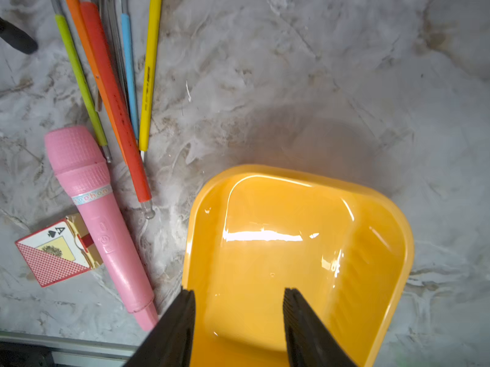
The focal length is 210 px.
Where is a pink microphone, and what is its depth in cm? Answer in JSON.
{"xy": [77, 161], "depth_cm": 19.8}
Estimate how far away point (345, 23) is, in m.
0.176
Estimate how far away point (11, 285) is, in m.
0.301
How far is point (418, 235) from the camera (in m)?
0.205
